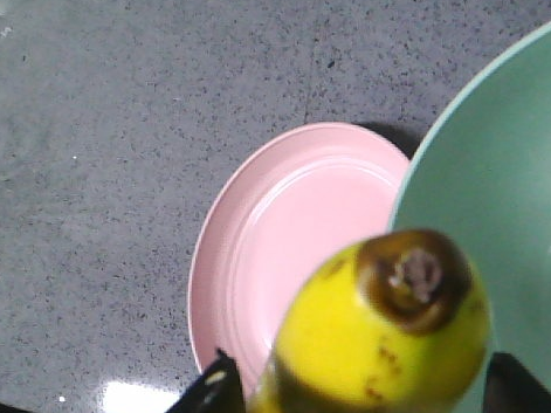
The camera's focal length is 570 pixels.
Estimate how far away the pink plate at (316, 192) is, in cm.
38.0
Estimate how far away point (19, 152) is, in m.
0.662
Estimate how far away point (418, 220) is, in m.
0.243
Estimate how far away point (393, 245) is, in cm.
9.1
